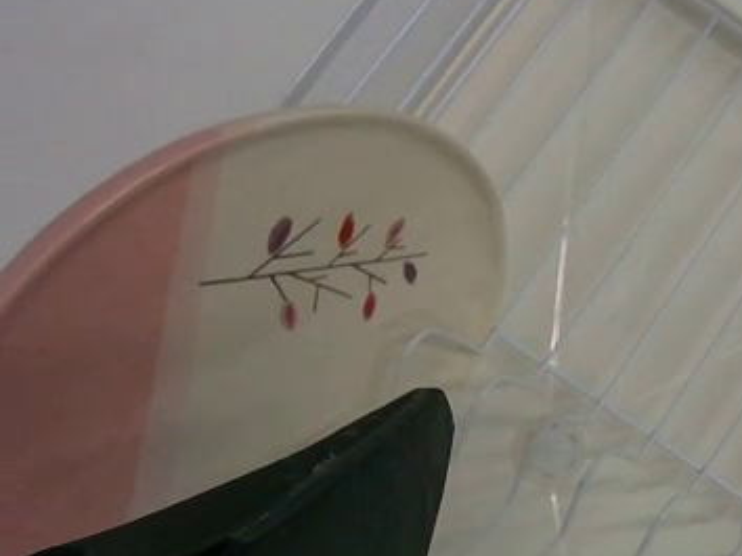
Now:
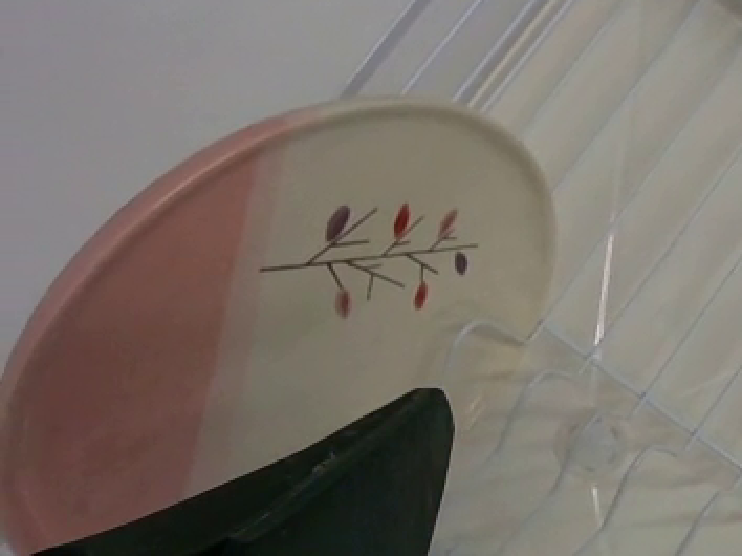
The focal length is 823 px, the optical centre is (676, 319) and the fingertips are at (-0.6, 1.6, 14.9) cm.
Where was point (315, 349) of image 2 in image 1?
[260, 362]
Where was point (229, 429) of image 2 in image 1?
[173, 445]
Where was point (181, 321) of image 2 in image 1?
[116, 337]
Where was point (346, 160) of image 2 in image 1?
[287, 171]
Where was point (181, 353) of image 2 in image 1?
[118, 370]
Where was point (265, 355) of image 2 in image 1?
[207, 370]
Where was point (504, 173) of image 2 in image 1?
[451, 181]
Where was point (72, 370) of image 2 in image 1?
[0, 389]
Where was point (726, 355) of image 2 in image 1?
[681, 358]
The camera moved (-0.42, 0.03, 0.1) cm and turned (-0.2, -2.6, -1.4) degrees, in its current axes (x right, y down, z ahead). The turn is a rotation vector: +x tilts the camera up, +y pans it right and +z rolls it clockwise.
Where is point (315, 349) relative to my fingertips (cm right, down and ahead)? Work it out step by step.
Match in image 1: (260, 362)
Lens distortion: small, but there's too little parallax to triangulate reliably
Depth by eye ≈ 27.6 cm
Right of the camera = (x − centre x) × depth / focal length = (315 − 676) × 27.6 / 823 = -12.1 cm
Down from the camera = (y − centre y) × depth / focal length = (349 − 319) × 27.6 / 823 = 1.0 cm
From the fingertips = (right, down, depth) − fingertips = (-12.1, 1.0, 27.6) − (-0.6, 1.6, 14.9) = (-11.5, -0.6, 12.7) cm
If I closed now, would that point be between the fingertips? no
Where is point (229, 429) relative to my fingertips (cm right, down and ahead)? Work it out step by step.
Match in image 1: (173, 445)
Lens distortion: too large to triangulate
Depth by eye ≈ 26.2 cm
Right of the camera ≈ -14.4 cm
Down from the camera ≈ 3.5 cm
From the fingertips = (right, down, depth) − fingertips = (-14.4, 3.5, 26.2) − (-0.6, 1.6, 14.9) = (-13.8, 1.9, 11.3) cm
If I closed now, would that point be between the fingertips? no
